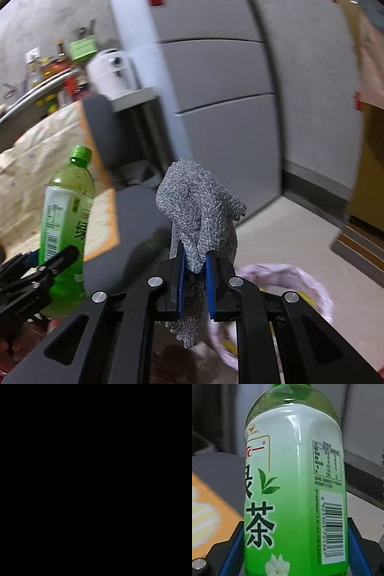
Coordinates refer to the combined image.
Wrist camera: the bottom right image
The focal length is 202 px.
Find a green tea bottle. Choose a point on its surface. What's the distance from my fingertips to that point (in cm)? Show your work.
Where the fingertips would meet: pixel (294, 528), depth: about 13.1 cm
Green tea bottle: pixel (295, 501), depth: about 9.1 cm
Ahead = object depth - fingertip depth = 9.1 - 13.1 = -4.0 cm
Right of the fingertips: about 0.1 cm
Down from the fingertips: about -2.3 cm
Straight-line distance = sqrt(ahead^2 + right^2 + down^2) = sqrt((-4.0)^2 + 0.1^2 + (-2.3)^2) = 4.6 cm
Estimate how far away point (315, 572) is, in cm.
8.1
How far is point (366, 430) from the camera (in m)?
1.007
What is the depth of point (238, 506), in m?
0.283
